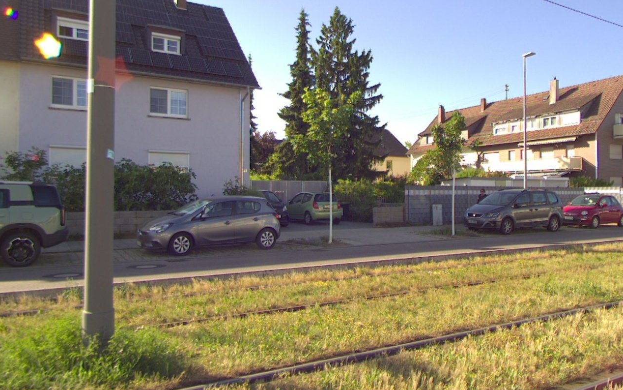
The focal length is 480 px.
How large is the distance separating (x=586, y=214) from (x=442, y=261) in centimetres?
1519

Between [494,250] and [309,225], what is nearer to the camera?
[494,250]

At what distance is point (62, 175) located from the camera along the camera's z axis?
663 inches

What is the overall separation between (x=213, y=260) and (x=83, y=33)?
747cm

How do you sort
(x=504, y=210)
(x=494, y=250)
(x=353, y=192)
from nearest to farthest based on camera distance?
1. (x=494, y=250)
2. (x=504, y=210)
3. (x=353, y=192)

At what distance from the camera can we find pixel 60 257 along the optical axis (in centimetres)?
1147

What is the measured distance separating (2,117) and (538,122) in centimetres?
4401

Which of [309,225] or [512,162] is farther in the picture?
[512,162]

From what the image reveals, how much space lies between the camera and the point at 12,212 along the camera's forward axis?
10.5 m

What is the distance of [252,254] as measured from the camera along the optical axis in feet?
40.9

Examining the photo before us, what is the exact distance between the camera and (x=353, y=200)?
2882cm

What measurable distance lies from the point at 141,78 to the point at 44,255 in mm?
11588

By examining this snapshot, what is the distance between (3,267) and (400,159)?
2737 inches

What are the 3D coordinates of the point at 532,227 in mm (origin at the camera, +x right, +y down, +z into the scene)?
(9119, 1300, 20054)

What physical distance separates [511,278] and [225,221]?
25.6 ft

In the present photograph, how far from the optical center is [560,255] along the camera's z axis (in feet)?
36.5

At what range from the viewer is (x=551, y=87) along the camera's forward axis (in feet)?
158

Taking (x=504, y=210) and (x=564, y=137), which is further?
(x=564, y=137)

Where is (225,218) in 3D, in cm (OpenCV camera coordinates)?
(-235, 60, 1323)

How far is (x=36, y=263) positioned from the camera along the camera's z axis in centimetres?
1077

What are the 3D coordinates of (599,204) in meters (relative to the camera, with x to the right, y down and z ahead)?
(13.28, 0.41, 22.48)

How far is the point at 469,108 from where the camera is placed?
58621mm

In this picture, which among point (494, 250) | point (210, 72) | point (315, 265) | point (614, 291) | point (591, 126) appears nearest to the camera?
point (614, 291)
